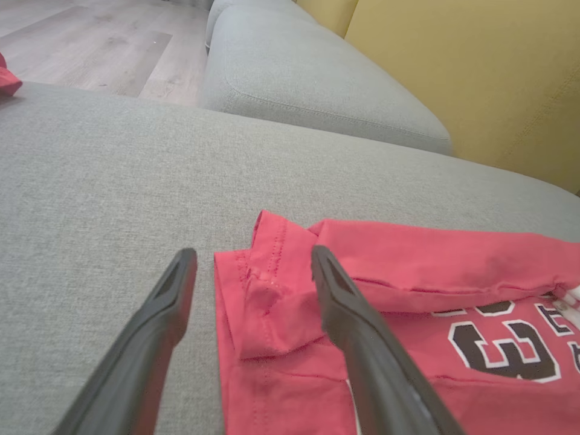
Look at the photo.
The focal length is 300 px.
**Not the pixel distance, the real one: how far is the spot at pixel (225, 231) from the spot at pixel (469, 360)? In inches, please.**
6.5 inches

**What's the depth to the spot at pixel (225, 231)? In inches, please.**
7.9 inches

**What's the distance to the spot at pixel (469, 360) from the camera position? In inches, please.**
6.9 inches

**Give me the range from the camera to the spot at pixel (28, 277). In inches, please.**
5.4 inches

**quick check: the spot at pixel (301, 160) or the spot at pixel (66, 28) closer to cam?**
the spot at pixel (301, 160)

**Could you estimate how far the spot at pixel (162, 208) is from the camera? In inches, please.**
7.8 inches

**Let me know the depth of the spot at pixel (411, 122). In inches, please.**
27.3 inches

